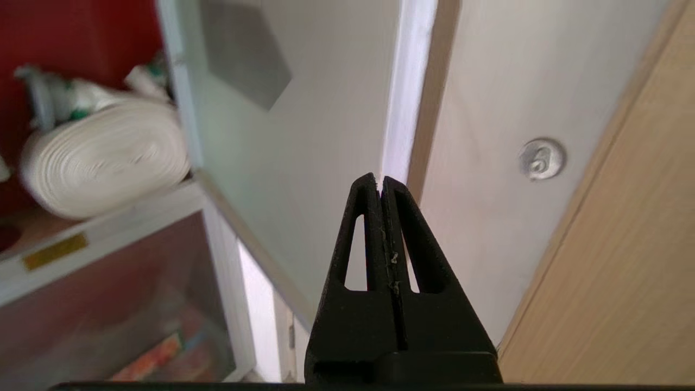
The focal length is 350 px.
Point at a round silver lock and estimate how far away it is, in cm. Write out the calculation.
Location: (541, 155)
Edges: (539, 138), (544, 178)
Span in the image = sqrt((544 - 539)^2 + (178 - 138)^2) = 40 px
Real span: about 4.9 cm
Distance = focal length * real span / span in the image = 350 * 4.9 / 40 = 42.9 cm
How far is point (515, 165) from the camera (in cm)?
44.3
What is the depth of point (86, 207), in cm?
65.5
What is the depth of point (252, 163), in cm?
54.4
